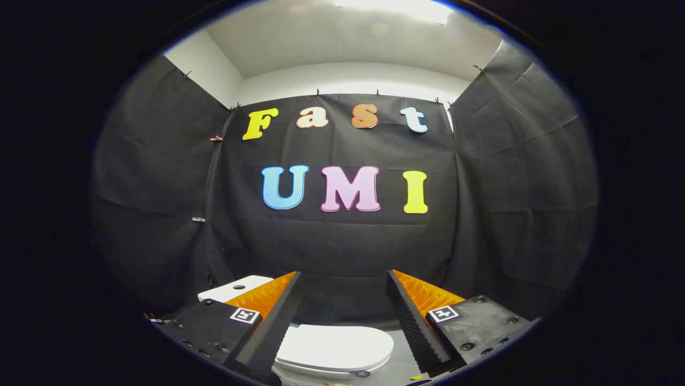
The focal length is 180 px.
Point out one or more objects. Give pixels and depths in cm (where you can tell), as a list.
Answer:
- white tank (233,288): 45.0 cm
- pale grey floor (398,364)

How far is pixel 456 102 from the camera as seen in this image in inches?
40.59

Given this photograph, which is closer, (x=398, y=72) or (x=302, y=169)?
(x=302, y=169)

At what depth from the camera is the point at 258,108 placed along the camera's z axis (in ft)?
4.101

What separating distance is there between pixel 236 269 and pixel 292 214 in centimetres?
62.7

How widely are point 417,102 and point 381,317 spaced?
1951 millimetres

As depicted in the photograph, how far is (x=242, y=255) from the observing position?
942 mm

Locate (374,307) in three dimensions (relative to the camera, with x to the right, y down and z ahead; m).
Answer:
(0.176, 0.794, 0.916)

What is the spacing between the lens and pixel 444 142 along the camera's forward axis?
112.4 centimetres

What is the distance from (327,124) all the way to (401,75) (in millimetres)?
1101

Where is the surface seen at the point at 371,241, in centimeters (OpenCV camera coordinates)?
(13.8, 27.2, 97.3)

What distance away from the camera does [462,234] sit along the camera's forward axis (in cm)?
94.0

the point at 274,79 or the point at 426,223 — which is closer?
the point at 426,223

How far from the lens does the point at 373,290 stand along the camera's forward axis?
3.047ft

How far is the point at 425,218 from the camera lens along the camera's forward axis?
101.6 centimetres

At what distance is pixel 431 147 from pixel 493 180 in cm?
55.3

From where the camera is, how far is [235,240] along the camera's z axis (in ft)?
3.120

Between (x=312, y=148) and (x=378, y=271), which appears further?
(x=312, y=148)
